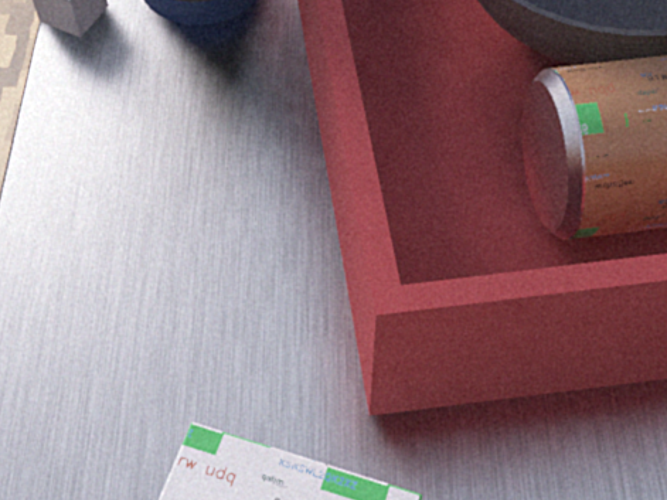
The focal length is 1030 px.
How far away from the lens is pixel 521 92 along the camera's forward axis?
0.459m

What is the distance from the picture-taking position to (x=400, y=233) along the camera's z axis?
1.374ft

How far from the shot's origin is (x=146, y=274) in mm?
412

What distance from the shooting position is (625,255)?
1.355 feet

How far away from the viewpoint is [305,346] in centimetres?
39.5

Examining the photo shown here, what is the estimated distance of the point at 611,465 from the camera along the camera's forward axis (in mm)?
370

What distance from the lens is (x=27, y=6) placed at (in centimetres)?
172.8

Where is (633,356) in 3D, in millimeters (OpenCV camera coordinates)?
(105, 37, 367)

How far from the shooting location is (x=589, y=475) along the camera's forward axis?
1.207 ft

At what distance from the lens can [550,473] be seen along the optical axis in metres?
0.368

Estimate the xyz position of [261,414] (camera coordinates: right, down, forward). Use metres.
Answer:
(-0.027, 0.060, 0.380)
